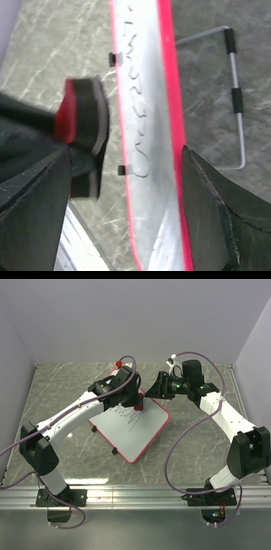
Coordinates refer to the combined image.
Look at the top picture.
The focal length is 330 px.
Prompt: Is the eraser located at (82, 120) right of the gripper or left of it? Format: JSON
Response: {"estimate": "left"}

